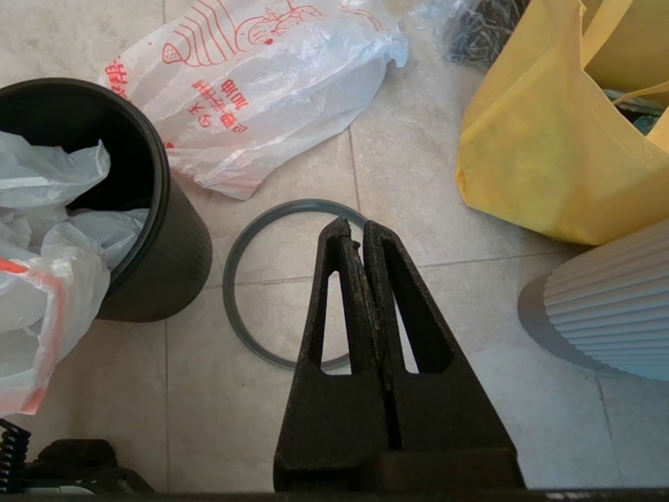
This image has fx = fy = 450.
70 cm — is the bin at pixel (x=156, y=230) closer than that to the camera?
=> yes
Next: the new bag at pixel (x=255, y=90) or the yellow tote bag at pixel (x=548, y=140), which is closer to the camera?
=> The yellow tote bag is closer.
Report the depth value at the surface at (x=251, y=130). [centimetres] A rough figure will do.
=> I'd say 66 cm.
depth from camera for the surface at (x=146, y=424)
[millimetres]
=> Its depth is about 620 mm.
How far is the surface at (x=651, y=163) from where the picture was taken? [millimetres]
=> Estimated at 367 mm.
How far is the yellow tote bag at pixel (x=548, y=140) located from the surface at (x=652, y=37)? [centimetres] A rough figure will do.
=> Just about 13 cm.
